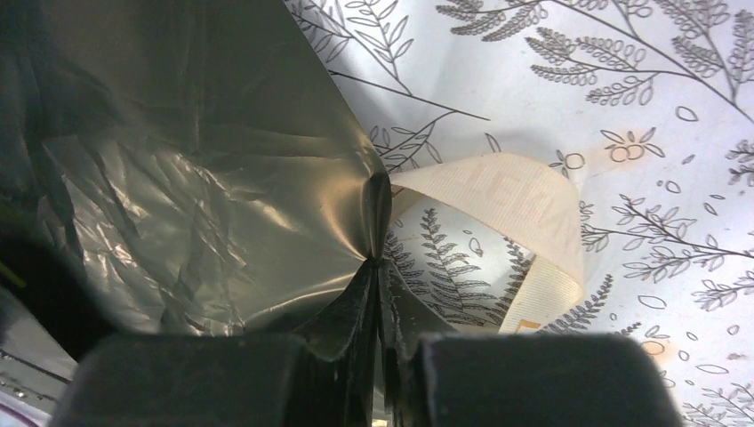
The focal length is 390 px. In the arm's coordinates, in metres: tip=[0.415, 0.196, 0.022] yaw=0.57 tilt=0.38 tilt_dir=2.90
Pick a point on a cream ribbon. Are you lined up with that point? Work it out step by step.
Cream ribbon: pixel (501, 187)
Spot straight below the gripper: (388, 240)
Error right in the picture ≈ 0.040 m
Error up in the picture ≈ 0.033 m
Picture right, in the arm's axes = (cos(yaw), sin(yaw)) = (cos(0.57), sin(0.57)) = (0.842, 0.540)
Picture up, in the arm's axes = (-sin(yaw), cos(yaw)) = (-0.540, 0.842)
Move = error right · picture right + error up · picture up = 0.040 · (0.842, 0.540) + 0.033 · (-0.540, 0.842) = (0.016, 0.049) m
Target = tip + move = (0.415, 0.196) + (0.016, 0.049) = (0.431, 0.245) m
Distance to move = √(0.016² + 0.049²) = 0.052 m
Lined up (within 0.02 m)? 0.052 ≥ 0.02, so no
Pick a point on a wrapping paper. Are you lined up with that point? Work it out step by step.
Wrapping paper: pixel (597, 86)
Spot straight below the gripper: (388, 240)
Error right in the picture ≈ 0.062 m
Error up in the picture ≈ 0.069 m
Picture right, in the arm's axes = (cos(yaw), sin(yaw)) = (cos(0.57), sin(0.57)) = (0.842, 0.540)
Picture up, in the arm's axes = (-sin(yaw), cos(yaw)) = (-0.540, 0.842)
Move = error right · picture right + error up · picture up = 0.062 · (0.842, 0.540) + 0.069 · (-0.540, 0.842) = (0.015, 0.092) m
Target = tip + move = (0.415, 0.196) + (0.015, 0.092) = (0.430, 0.288) m
Distance to move = √(0.015² + 0.092²) = 0.093 m
Lined up (within 0.02 m)? 0.093 ≥ 0.02, so no
